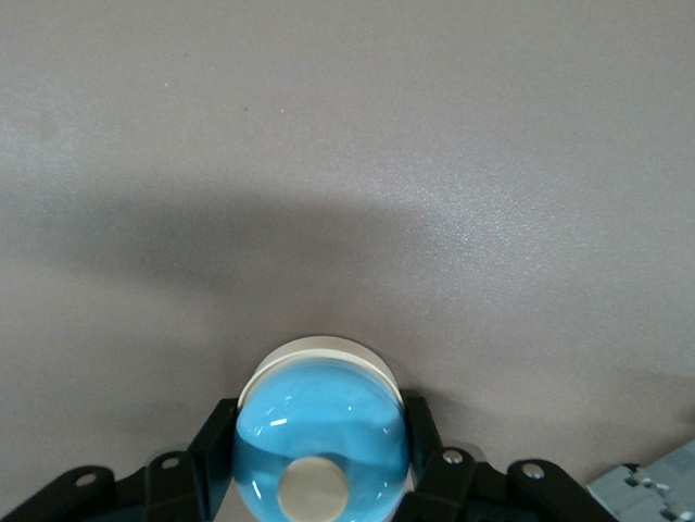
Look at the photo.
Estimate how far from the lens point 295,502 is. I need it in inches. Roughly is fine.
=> 5 inches.
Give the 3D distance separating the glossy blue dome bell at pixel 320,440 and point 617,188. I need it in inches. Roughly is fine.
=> 5 inches.
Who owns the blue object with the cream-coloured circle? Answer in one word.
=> Unknown
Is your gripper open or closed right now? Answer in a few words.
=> Closed around an object
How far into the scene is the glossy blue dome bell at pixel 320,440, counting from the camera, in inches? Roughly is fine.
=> 5 inches.
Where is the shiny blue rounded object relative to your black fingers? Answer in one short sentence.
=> The shiny blue rounded object is between the two black fingers.
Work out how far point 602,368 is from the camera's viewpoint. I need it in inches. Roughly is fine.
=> 6 inches.
